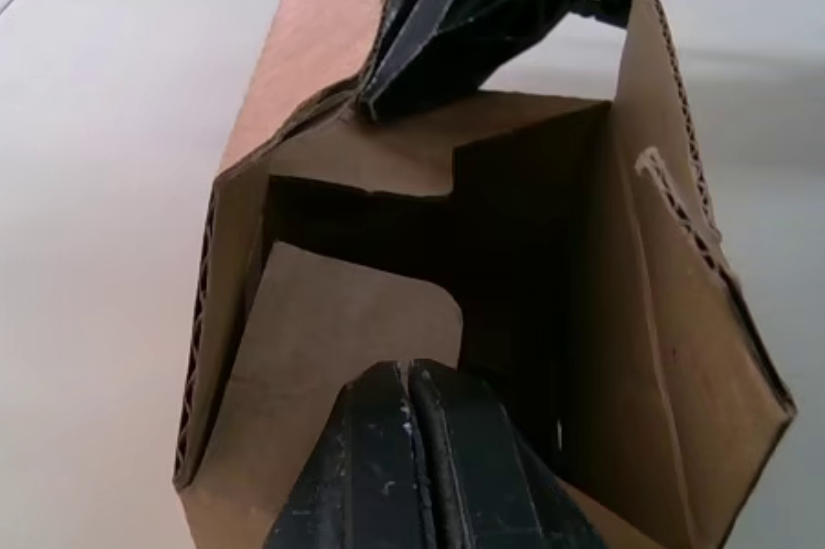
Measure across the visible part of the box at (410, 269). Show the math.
True span: about 6.1 cm
Edges: (200, 275), (724, 261)
Span in pixels = sqrt((724 - 200)^2 + (275 - 261)^2) = 524 px
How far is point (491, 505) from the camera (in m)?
0.063
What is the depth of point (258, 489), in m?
0.097
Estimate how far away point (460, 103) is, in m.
0.140
